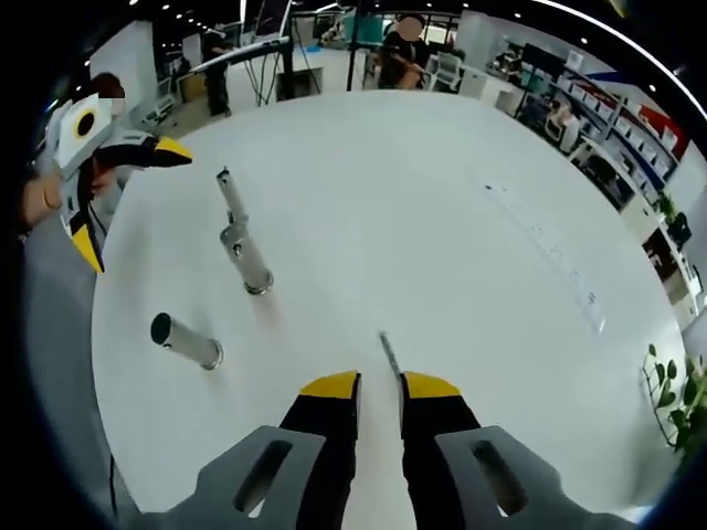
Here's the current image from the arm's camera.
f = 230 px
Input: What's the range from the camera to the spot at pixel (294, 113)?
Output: approximately 388 millimeters
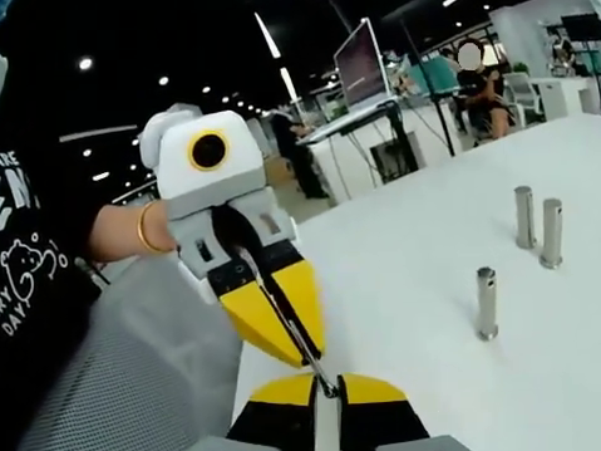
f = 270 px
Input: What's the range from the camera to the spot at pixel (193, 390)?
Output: approximately 233 millimeters
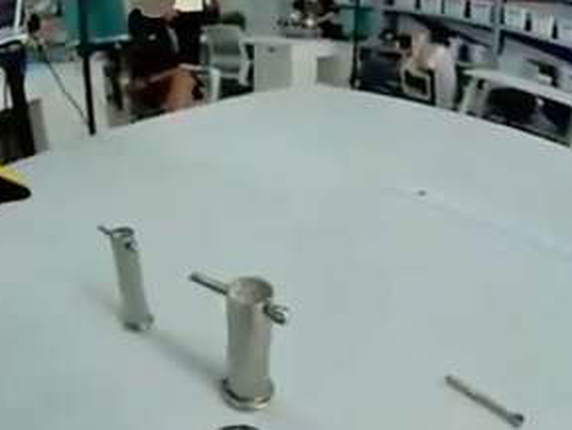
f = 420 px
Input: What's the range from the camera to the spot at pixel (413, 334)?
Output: approximately 240 millimeters
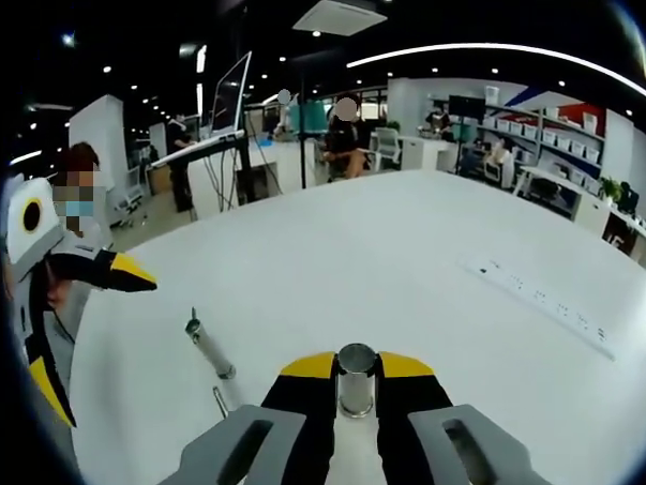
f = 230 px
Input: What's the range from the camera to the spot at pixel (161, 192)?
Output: approximately 3686 millimeters
